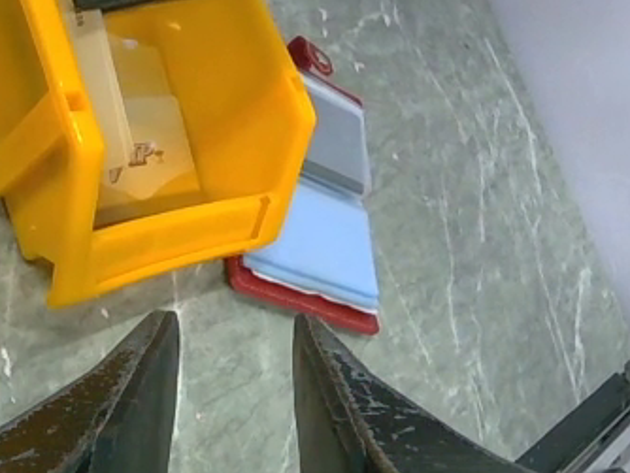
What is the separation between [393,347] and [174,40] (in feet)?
0.693

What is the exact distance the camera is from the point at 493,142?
617mm

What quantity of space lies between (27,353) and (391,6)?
1.344 feet

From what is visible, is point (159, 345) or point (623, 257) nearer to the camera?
point (159, 345)

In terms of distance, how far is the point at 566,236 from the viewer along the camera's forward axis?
656mm

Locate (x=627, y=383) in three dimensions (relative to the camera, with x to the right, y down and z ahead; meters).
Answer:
(0.263, 0.125, 0.652)

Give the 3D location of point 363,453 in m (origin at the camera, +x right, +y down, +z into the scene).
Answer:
(0.005, 0.024, 0.081)

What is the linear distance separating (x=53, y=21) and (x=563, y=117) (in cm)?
58.9

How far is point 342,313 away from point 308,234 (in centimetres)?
4.6

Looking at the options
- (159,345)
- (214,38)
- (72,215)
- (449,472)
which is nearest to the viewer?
(449,472)

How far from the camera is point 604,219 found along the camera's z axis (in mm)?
722

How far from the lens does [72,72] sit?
0.232 metres

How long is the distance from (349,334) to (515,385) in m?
0.165

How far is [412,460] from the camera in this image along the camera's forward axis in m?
0.078

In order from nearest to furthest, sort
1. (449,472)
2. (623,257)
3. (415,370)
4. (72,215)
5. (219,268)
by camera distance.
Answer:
(449,472), (72,215), (219,268), (415,370), (623,257)

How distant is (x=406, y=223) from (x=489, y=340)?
0.329ft

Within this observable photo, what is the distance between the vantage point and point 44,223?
0.846ft

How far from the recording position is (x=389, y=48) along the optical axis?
0.549 meters

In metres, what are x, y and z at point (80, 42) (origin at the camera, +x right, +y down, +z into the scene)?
(-0.086, -0.071, 0.264)

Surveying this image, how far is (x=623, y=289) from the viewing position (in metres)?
0.726

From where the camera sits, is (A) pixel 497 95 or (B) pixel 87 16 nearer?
(B) pixel 87 16

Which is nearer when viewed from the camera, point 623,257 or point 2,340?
point 2,340

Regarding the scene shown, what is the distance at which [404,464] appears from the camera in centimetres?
7.7
